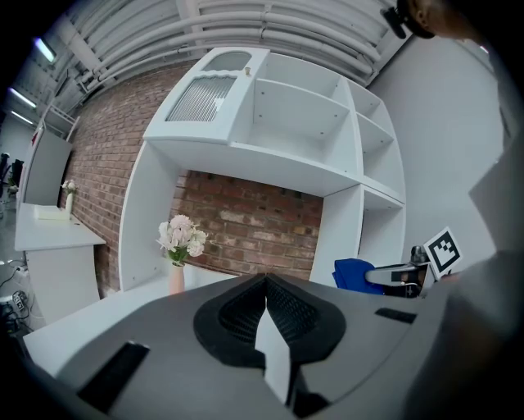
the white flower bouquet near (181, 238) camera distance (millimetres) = 292
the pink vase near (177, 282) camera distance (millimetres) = 335
